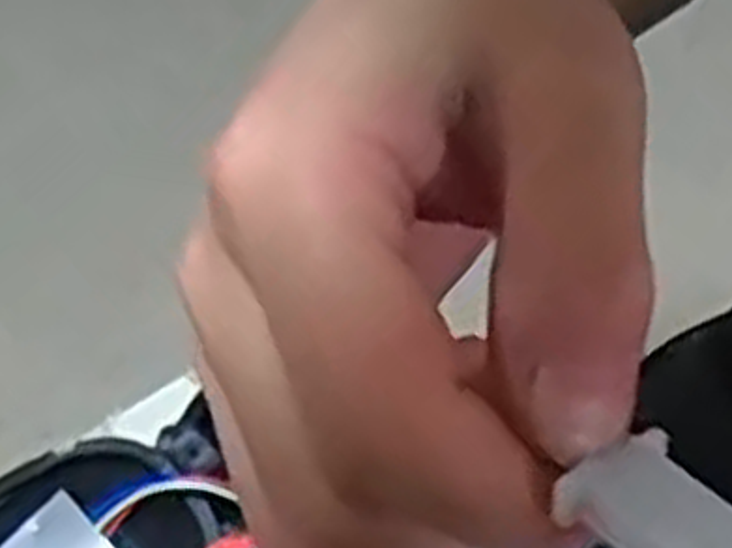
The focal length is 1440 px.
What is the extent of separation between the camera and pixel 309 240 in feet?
0.532

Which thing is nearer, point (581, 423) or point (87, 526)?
point (581, 423)

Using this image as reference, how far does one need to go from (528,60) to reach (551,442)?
49 mm

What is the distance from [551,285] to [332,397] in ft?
0.092

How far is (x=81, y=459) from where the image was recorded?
66.3 cm

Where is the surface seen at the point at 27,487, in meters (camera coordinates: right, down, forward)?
(-0.156, 0.098, 0.662)

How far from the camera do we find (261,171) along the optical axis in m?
0.167

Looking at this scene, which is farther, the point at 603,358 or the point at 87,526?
the point at 87,526

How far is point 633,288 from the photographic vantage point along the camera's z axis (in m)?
0.164

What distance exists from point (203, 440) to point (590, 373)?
19.36 inches

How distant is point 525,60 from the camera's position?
17.9 centimetres

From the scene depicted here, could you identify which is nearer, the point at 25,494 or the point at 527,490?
the point at 527,490

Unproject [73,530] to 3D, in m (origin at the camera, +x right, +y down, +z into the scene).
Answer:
(-0.130, 0.114, 0.640)

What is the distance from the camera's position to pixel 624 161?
0.561 feet

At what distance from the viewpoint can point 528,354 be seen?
161 millimetres

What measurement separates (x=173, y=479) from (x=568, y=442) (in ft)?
1.585

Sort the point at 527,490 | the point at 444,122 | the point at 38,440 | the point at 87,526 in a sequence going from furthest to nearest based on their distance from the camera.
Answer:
the point at 38,440, the point at 87,526, the point at 444,122, the point at 527,490

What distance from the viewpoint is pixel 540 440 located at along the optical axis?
0.159m

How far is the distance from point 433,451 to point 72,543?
0.513 meters

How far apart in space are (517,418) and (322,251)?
1.12 inches

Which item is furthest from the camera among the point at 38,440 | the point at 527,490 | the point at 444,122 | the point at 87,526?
the point at 38,440

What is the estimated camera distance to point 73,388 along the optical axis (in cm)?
100.0

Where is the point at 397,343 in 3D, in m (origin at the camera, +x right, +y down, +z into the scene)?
(0.004, 0.008, 0.159)
